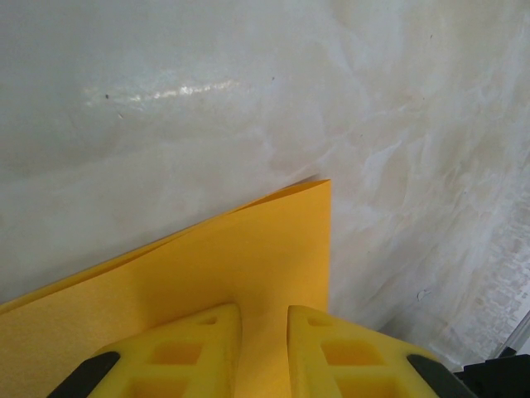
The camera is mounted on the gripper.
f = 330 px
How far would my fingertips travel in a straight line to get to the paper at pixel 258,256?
20 millimeters.
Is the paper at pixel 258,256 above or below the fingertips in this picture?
Above.
